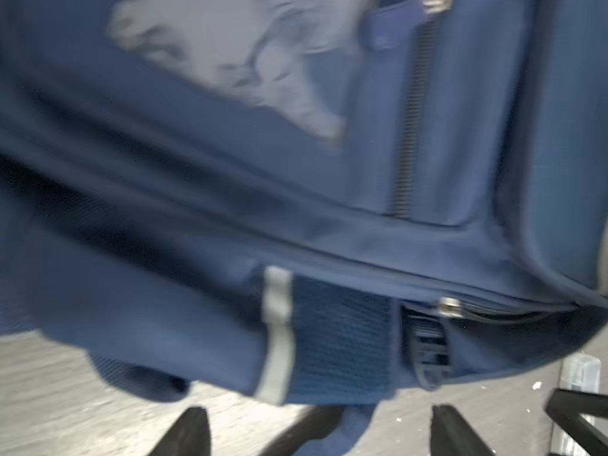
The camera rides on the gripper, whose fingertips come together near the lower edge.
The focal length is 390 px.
**Question:** I need to point straight at the bag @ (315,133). How much left/right, how much up/down? No need to be exact. Reply in plain English.
**Answer:** Shift 0 cm to the right and 5 cm up.

**Question:** Distance the end effector must still advance to draw even with the bag? No need to be exact. Reply in plain English.
**Answer:** About 8 cm.

